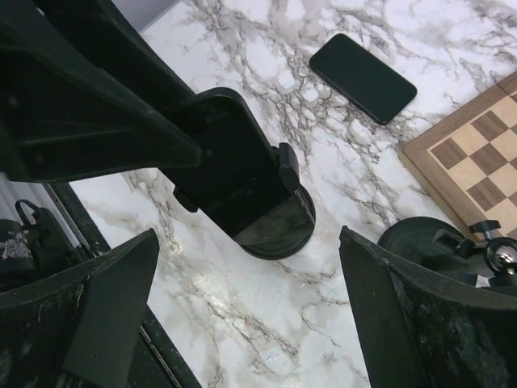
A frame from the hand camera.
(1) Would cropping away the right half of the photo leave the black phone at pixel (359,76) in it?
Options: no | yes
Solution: no
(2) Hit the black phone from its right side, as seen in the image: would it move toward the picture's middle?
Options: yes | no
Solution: yes
